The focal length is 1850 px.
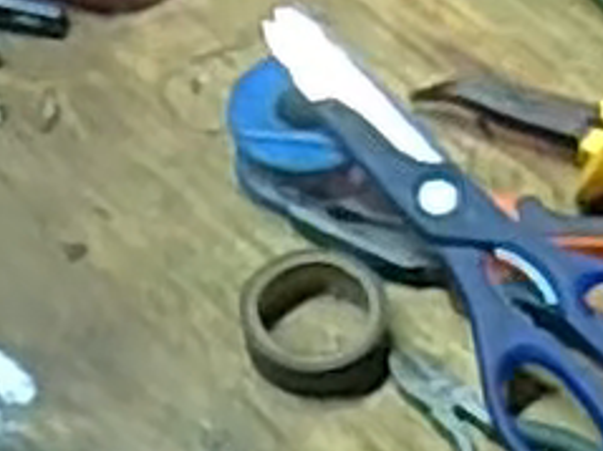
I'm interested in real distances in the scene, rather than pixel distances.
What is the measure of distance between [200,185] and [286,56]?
0.188ft

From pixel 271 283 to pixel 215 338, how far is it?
0.093ft

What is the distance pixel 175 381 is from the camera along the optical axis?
0.64m

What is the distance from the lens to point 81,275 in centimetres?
66.1

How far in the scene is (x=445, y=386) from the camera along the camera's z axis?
623mm

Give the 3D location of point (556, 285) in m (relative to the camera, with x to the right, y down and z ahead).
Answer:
(0.086, 0.020, 0.617)

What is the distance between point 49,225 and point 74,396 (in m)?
0.07

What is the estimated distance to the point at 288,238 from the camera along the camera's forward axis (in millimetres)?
664

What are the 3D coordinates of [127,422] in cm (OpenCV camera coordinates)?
(-5.9, 6.6, 62.9)

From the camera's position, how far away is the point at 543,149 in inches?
26.44

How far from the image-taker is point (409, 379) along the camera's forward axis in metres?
0.63

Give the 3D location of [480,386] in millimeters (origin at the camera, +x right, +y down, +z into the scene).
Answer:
(60, 54, 620)

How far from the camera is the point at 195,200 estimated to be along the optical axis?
26.59 inches

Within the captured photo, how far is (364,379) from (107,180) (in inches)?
5.05

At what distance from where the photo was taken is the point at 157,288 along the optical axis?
2.157 ft

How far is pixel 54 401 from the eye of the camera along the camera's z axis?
63.6 centimetres

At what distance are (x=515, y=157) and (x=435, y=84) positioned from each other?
0.05 metres
